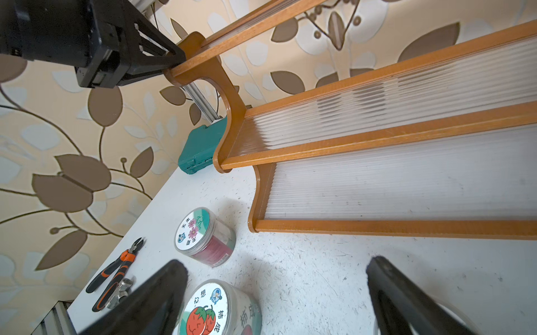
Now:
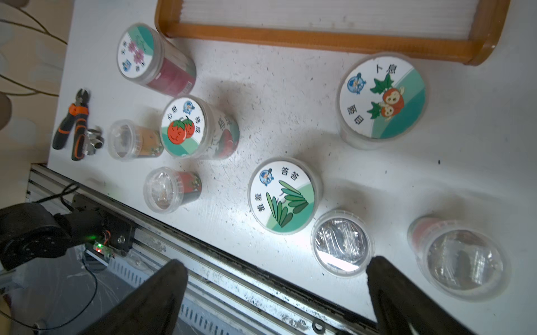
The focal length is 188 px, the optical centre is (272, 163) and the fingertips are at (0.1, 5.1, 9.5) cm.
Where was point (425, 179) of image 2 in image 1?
out of view
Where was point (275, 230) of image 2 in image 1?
out of view
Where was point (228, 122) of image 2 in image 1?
[251, 314]
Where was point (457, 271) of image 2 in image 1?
out of view
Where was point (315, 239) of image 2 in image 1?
out of view
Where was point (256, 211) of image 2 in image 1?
out of view
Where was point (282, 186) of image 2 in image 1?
out of view
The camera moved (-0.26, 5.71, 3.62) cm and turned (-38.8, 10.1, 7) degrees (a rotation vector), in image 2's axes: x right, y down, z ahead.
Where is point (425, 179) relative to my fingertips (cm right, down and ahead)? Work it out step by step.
Match in image 1: out of view, so can't triangulate
Estimated depth ≈ 24.3 cm
Right of the camera = (x - centre x) * depth / focal length = (425 - 272) * 24.3 / 188 = 19.8 cm
Down from the camera = (y - centre y) * depth / focal length = (179 - 163) * 24.3 / 188 = 2.1 cm
From the fingertips = (right, down, depth) - fingertips = (19.8, 2.1, 24.3) - (0.1, 5.1, 9.5) = (19.7, -3.0, 14.8) cm
Between the fingers? no
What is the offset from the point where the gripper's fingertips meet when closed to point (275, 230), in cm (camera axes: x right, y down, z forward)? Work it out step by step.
Match in image 1: out of view, so can't triangulate
Estimated depth ≈ 21.3 cm
Right of the camera ≈ 0.3 cm
Down from the camera ≈ 7.1 cm
From the fingertips = (right, down, depth) - fingertips = (0.3, 7.1, 21.3) - (0.1, 5.1, 9.5) = (0.2, 2.0, 11.8) cm
Between the fingers? no
